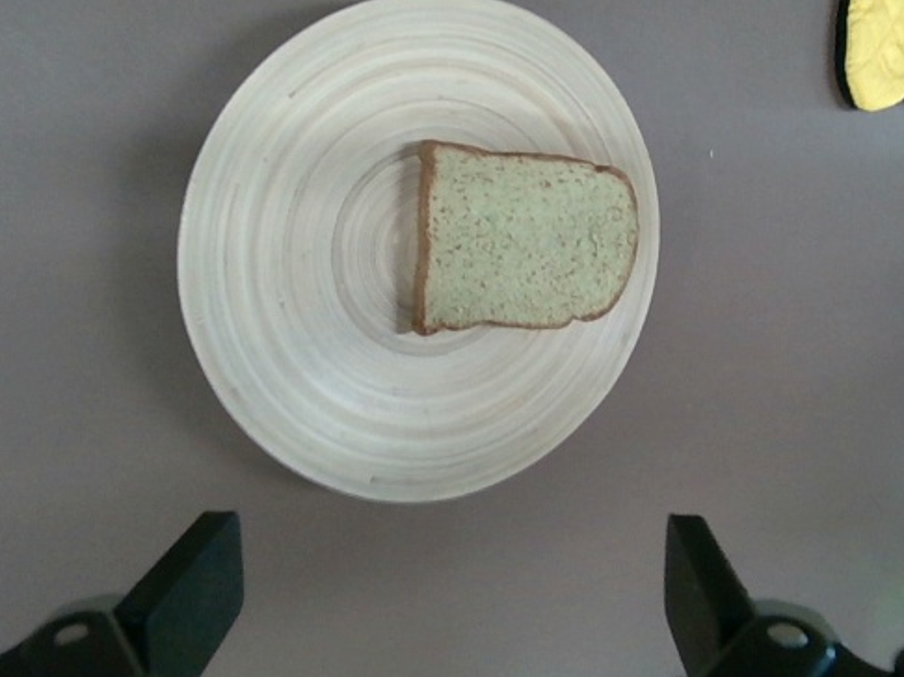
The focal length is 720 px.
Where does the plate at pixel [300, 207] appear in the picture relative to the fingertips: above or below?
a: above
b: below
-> a: above
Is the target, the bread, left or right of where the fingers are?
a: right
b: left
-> a: right
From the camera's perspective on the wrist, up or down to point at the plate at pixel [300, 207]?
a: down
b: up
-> b: up
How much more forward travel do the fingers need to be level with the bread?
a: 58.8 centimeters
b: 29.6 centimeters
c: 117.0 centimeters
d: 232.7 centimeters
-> b: 29.6 centimeters
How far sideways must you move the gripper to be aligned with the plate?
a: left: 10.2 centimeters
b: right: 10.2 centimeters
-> a: left: 10.2 centimeters
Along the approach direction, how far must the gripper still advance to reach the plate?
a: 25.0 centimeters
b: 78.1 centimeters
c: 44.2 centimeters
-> a: 25.0 centimeters
